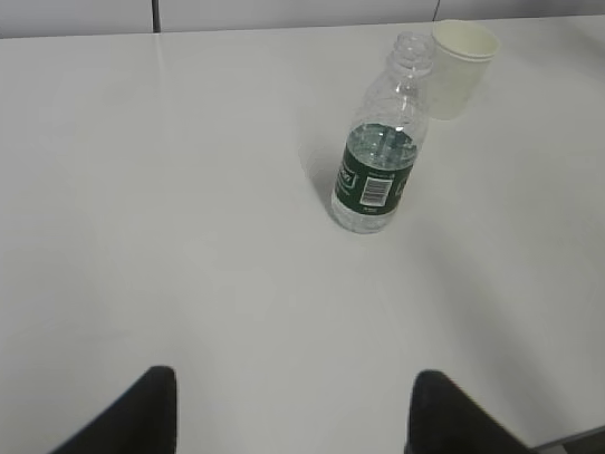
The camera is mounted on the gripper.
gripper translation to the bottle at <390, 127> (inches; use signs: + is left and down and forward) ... [-3, -1, 12]
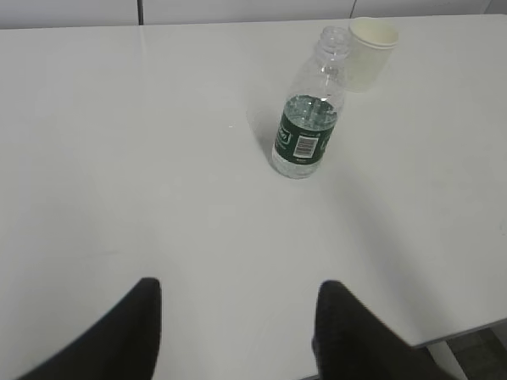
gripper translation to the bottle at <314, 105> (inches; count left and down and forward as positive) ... [-3, 0, 11]
